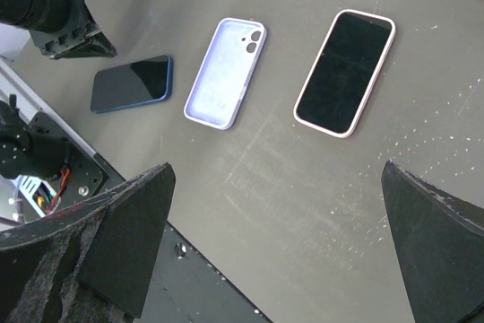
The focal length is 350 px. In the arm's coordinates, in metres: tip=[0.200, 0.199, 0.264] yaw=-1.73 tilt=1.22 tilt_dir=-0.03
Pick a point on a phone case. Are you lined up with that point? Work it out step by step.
Phone case: pixel (229, 61)
Going straight down, the gripper lands at: (358, 212)
Error right in the picture ≈ -0.159 m
Error up in the picture ≈ 0.204 m
Picture right, in the arm's axes = (cos(yaw), sin(yaw)) = (cos(-1.73), sin(-1.73)) = (-0.159, -0.987)
Picture up, in the arm's axes = (-sin(yaw), cos(yaw)) = (0.987, -0.159)
Move = error right × picture right + error up × picture up = -0.159 × (-0.159, -0.987) + 0.204 × (0.987, -0.159) = (0.227, 0.124) m
New position = tip + move = (0.200, 0.199) + (0.227, 0.124) = (0.427, 0.323) m
Length of the move = √(0.227² + 0.124²) = 0.259 m
Lined up (within 0.02 m)? 0.259 ≥ 0.02, so no
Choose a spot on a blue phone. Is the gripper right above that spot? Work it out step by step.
Blue phone: pixel (138, 83)
Going straight down, the gripper lands at: (358, 212)
Error right in the picture ≈ -0.311 m
Error up in the picture ≈ 0.193 m
Picture right, in the arm's axes = (cos(yaw), sin(yaw)) = (cos(-1.73), sin(-1.73)) = (-0.159, -0.987)
Picture up, in the arm's axes = (-sin(yaw), cos(yaw)) = (0.987, -0.159)
Move = error right × picture right + error up × picture up = -0.311 × (-0.159, -0.987) + 0.193 × (0.987, -0.159) = (0.240, 0.276) m
New position = tip + move = (0.200, 0.199) + (0.240, 0.276) = (0.440, 0.475) m
Length of the move = √(0.240² + 0.276²) = 0.366 m
Lined up (within 0.02 m)? 0.366 ≥ 0.02, so no
